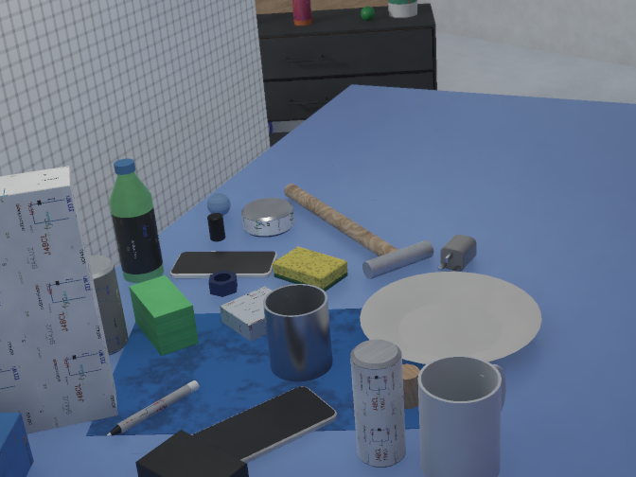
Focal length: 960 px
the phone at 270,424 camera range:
109.4 cm
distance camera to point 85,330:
108.7 cm
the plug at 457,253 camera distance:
138.5 cm
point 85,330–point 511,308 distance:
55.3 cm
